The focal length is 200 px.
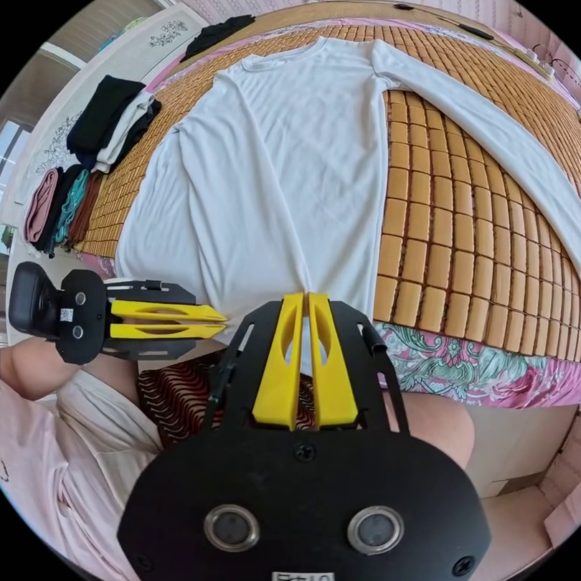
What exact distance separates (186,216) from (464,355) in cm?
47.1

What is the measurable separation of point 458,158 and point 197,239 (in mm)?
418

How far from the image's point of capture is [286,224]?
250 mm

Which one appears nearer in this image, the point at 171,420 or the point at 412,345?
the point at 412,345

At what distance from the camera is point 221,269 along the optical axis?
281 mm

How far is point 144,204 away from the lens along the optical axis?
1.300ft

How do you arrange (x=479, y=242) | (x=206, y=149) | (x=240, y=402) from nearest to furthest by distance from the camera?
1. (x=240, y=402)
2. (x=479, y=242)
3. (x=206, y=149)

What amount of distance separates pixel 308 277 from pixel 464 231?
199mm

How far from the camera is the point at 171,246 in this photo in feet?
1.102

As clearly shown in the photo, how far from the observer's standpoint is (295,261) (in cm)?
23.7

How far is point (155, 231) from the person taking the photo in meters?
0.360

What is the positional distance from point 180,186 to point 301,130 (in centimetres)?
26.2

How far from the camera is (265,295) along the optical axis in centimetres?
24.8

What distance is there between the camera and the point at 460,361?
0.556 feet

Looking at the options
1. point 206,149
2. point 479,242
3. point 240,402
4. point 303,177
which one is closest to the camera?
point 240,402

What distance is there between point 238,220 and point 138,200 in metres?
0.369

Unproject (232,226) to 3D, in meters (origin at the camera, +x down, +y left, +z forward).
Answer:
(-0.095, 0.087, 0.285)

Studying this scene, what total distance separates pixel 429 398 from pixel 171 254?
1.519 feet

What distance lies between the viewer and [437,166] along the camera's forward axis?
0.191 metres

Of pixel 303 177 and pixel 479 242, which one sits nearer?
pixel 479 242

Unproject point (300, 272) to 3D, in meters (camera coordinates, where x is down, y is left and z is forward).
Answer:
(-0.021, -0.011, 0.233)

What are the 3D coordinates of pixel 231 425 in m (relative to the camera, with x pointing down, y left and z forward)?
(0.043, 0.020, 0.055)

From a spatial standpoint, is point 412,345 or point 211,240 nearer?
point 412,345
